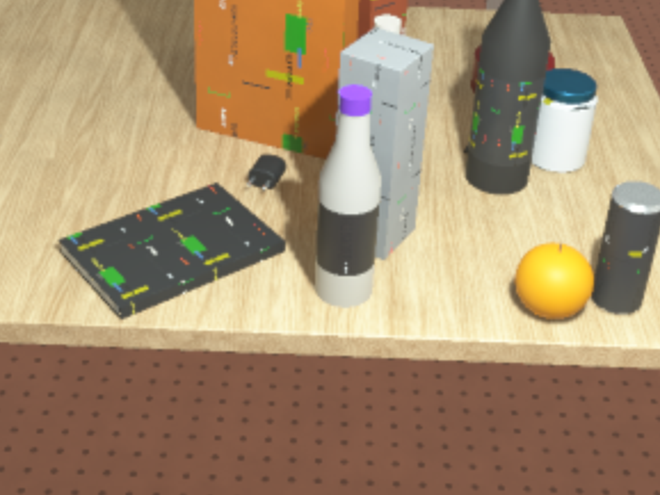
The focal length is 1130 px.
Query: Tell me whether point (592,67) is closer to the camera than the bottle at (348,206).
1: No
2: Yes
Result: 1
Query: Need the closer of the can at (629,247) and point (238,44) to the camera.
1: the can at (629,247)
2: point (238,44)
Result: 1
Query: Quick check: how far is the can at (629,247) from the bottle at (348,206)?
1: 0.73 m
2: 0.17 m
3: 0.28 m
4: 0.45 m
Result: 3
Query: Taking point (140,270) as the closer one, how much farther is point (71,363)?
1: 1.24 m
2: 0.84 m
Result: 1
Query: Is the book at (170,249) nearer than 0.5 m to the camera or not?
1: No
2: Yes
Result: 1
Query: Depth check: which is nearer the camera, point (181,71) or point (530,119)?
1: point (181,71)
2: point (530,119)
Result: 2
